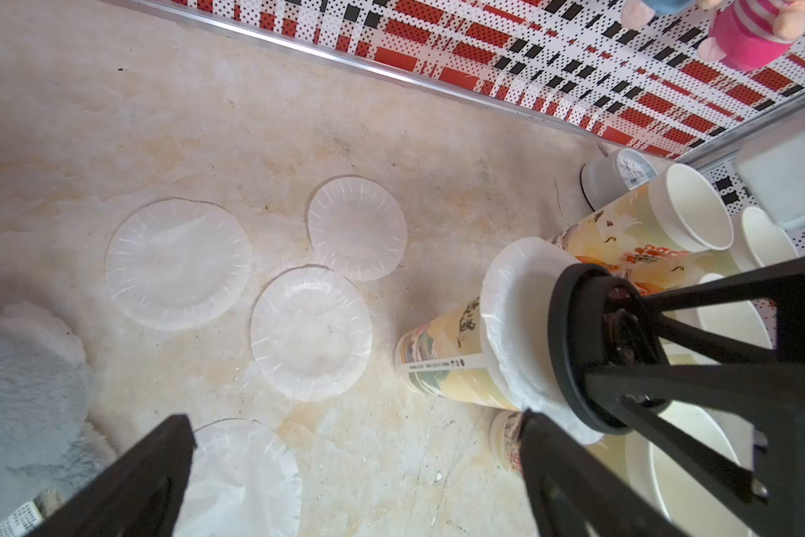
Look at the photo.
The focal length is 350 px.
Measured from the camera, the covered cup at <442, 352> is 10.6 inches away.
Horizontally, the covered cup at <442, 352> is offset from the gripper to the right.
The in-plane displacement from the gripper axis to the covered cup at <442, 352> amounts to 2.7 inches to the right and 4.3 inches down.
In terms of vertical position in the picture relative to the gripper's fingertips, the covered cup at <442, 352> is further up.
